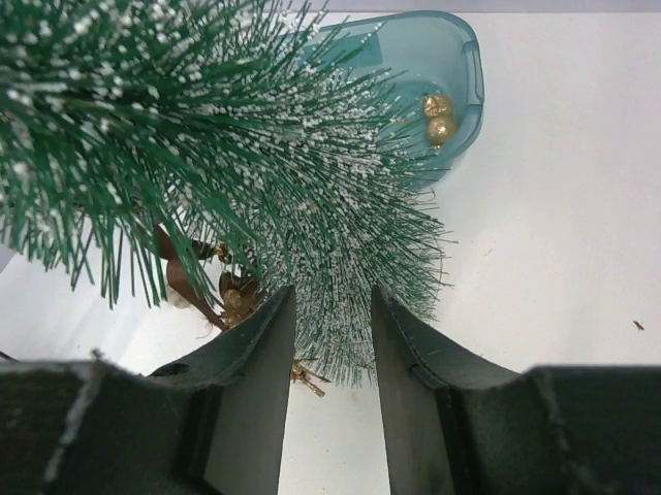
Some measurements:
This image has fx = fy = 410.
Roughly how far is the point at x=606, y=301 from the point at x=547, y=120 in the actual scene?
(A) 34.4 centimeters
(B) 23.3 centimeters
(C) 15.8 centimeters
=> (B) 23.3 centimeters
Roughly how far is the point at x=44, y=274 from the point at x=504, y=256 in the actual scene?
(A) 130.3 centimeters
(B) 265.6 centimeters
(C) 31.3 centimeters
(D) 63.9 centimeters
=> (D) 63.9 centimeters
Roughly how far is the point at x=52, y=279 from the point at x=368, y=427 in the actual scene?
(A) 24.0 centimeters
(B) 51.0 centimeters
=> (B) 51.0 centimeters
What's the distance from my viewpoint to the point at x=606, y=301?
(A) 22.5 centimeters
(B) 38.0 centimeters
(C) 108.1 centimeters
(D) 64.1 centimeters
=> (B) 38.0 centimeters
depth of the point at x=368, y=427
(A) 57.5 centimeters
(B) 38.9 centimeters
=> (B) 38.9 centimeters
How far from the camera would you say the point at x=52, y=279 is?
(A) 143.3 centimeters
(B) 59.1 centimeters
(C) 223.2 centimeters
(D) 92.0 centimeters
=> (B) 59.1 centimeters
